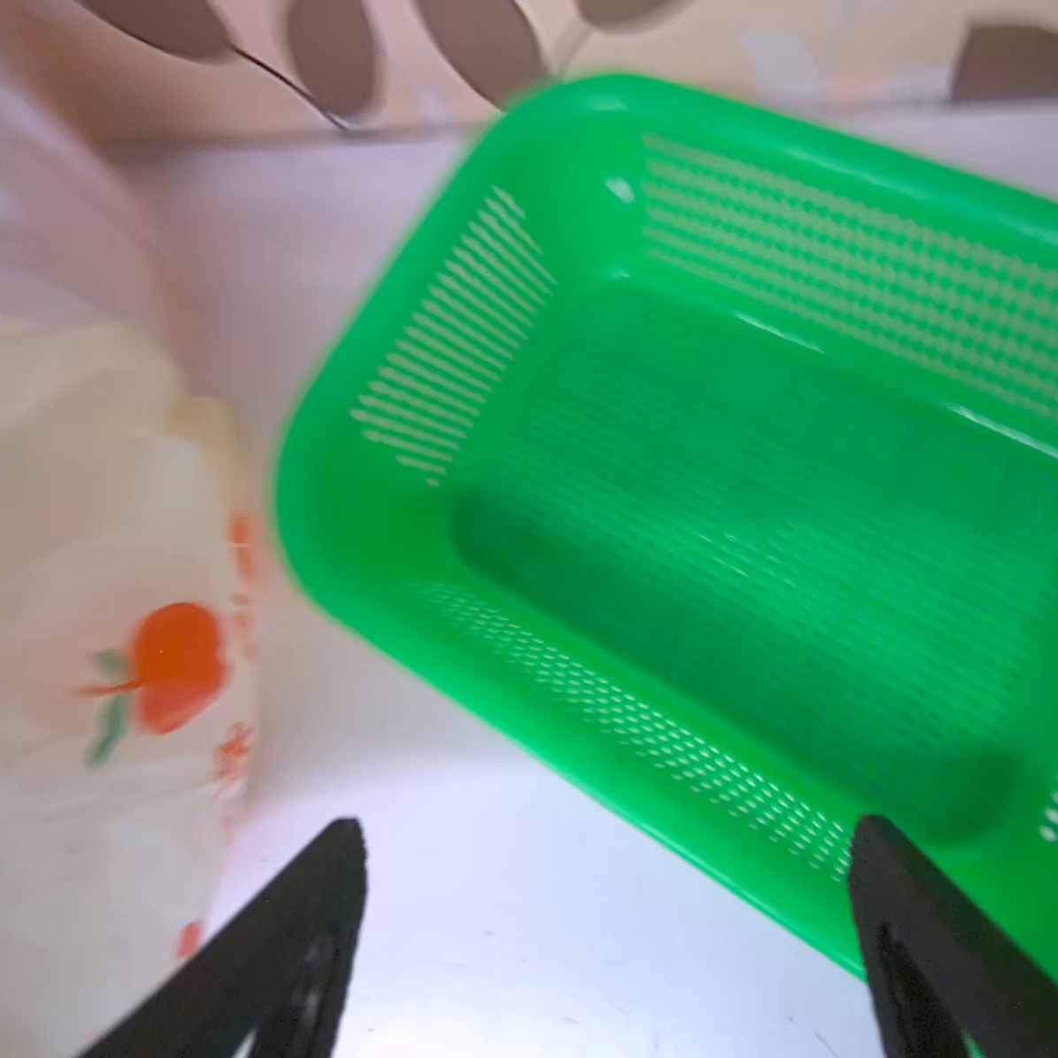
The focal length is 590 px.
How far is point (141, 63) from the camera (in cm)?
41.8
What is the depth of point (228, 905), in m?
0.294
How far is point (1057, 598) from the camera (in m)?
0.274
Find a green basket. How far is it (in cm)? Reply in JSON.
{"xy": [847, 487], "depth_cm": 30.8}
